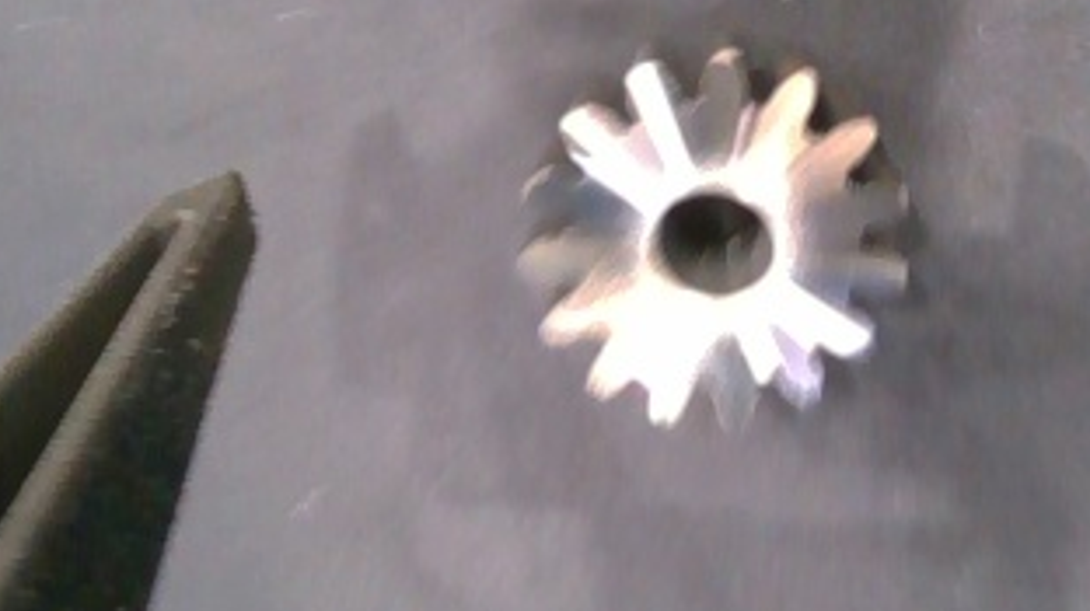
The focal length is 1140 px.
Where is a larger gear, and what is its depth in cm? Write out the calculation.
Pixel: (703, 256)
Edges: (712, 61), (712, 399)
Apparent size = 399 - 61 = 338 px
Real size ≈ 4.6 cm
Depth = focal length · real size / apparent size = 1140 · 4.6 / 338 = 15.5 cm
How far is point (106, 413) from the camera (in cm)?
8.9
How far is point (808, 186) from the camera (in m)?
0.148
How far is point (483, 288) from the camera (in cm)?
19.0
